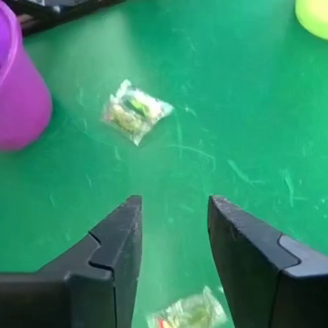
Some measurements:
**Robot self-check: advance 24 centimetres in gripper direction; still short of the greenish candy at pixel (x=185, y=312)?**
no

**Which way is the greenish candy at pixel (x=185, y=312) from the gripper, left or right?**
right

